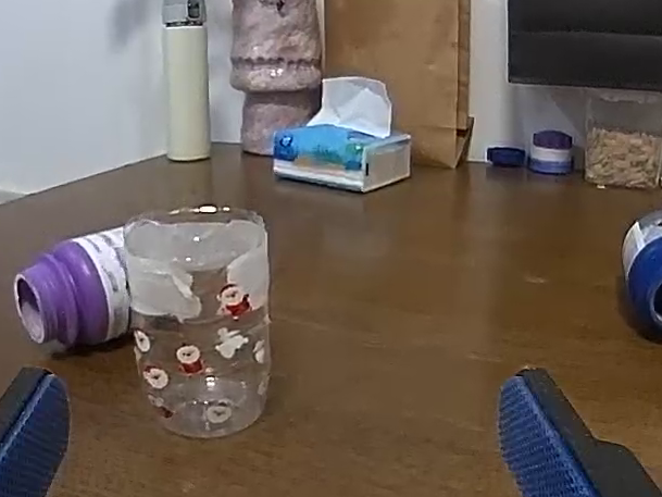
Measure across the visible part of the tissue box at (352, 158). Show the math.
Real span ≈ 16.3 cm
Opposite edges: (273, 149), (410, 166)
Span in pixels = √((410 - 273)² + (166 - 149)²) = 138 px
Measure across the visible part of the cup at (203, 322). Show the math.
Real span ≈ 5.9 cm
Opposite edges: (131, 328), (269, 317)
Span in pixels = √((269 - 131)² + (328 - 317)²) = 138 px
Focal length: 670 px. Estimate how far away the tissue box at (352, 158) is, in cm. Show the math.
Depth = focal length · real span / span in pixels = 670 · 16.3 / 138 = 79.1 cm
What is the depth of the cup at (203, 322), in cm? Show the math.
Depth = focal length · real span / span in pixels = 670 · 5.9 / 138 = 28.6 cm
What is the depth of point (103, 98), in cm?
122.8
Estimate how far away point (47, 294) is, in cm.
34.5
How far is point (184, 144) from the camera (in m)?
0.924
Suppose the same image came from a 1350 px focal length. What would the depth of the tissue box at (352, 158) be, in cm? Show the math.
Depth = focal length · real span / span in pixels = 1350 · 16.3 / 138 = 159.5 cm
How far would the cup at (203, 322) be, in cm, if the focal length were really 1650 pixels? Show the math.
Depth = focal length · real span / span in pixels = 1650 · 5.9 / 138 = 70.5 cm
